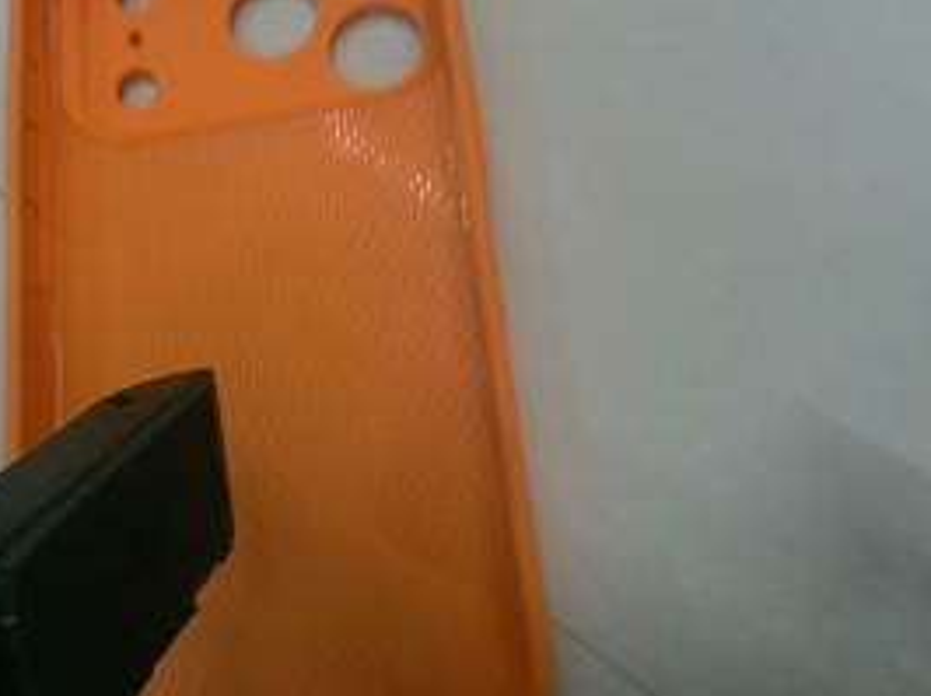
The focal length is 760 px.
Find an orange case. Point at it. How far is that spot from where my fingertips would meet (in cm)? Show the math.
Where the fingertips would meet: at (587, 403), depth ≈ 11.2 cm
Orange case: at (253, 229), depth ≈ 12.9 cm
Forward = object depth - fingertip depth = 12.9 - 11.2 = 1.7 cm
Right of the fingertips ≈ -5.5 cm
Down from the fingertips ≈ -2.9 cm
Total distance = √(forward² + right² + down²) = √(1.7² + (-5.5)² + (-2.9)²) = 6.4 cm
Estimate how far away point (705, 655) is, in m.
0.11
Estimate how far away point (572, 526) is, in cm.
11.4
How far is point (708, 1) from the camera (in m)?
0.13
